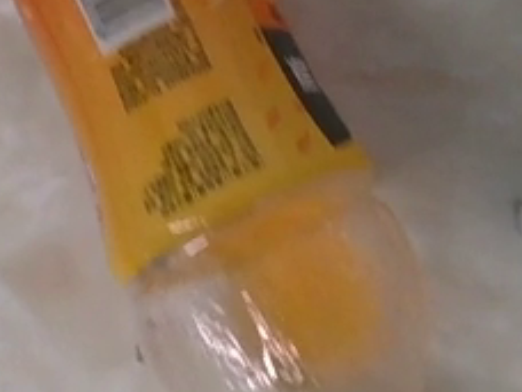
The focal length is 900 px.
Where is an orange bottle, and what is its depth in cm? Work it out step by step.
Location: (271, 276)
Endpoints: (100, 212), (330, 103)
Size in pixels = sqrt((330 - 100)^2 + (212 - 103)^2) = 255 px
Real size: about 5.3 cm
Depth = focal length * real size / size in pixels = 900 * 5.3 / 255 = 18.7 cm
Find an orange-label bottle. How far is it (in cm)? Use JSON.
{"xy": [195, 99], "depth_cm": 18.2}
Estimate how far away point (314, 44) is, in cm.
23.5
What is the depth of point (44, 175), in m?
0.260
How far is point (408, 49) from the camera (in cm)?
22.6
